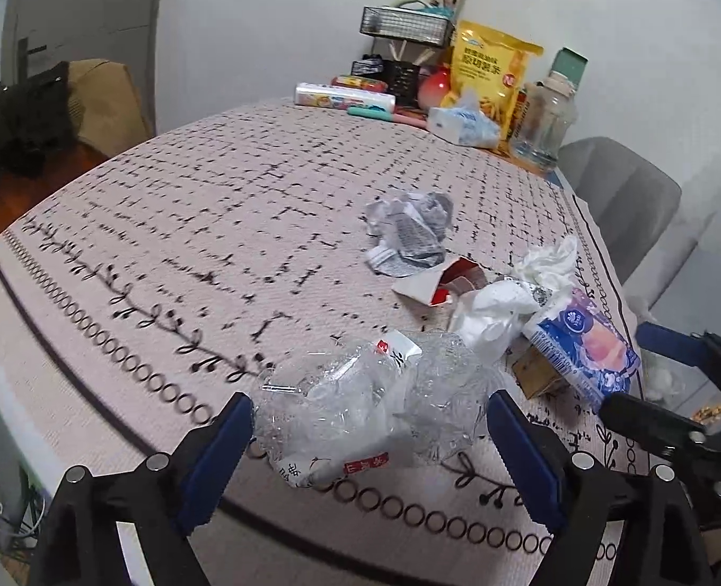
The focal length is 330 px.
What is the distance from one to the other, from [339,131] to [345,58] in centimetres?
75.6

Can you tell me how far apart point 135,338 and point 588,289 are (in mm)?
389

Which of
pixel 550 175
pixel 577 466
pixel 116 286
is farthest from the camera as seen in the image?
pixel 550 175

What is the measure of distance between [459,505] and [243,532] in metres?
0.10

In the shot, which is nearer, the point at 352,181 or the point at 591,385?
the point at 591,385

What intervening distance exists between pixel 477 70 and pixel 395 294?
69.3 cm

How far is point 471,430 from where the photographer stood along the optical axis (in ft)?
0.37

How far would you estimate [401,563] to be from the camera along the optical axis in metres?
0.10

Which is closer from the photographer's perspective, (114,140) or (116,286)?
(116,286)

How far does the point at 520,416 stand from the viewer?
91 mm

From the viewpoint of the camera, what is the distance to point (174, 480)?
6.3 centimetres

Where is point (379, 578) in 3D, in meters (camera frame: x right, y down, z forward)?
(0.007, 0.115, 0.094)

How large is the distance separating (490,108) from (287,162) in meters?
0.56

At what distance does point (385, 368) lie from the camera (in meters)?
0.12

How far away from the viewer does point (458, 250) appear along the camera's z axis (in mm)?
273

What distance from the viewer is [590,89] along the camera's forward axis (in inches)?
26.77

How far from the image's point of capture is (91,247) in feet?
0.66

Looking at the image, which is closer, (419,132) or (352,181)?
(352,181)

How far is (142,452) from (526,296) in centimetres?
20.8

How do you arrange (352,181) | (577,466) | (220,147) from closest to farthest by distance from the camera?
(577,466) < (352,181) < (220,147)

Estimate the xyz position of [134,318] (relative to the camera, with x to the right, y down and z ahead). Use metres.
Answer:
(-0.138, 0.014, 0.164)

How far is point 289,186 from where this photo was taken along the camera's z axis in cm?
30.6

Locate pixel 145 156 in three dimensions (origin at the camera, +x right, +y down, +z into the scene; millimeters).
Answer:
(-281, -181, 331)
